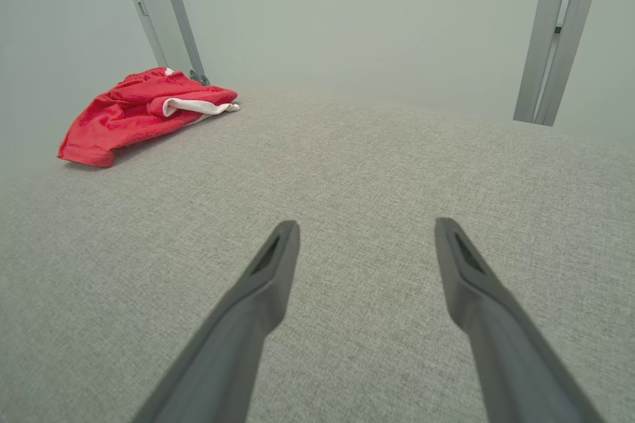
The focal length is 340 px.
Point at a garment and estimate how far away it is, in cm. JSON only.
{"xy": [134, 114], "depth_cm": 43.0}
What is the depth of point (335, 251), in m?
0.233
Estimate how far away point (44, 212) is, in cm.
31.3
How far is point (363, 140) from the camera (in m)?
0.355
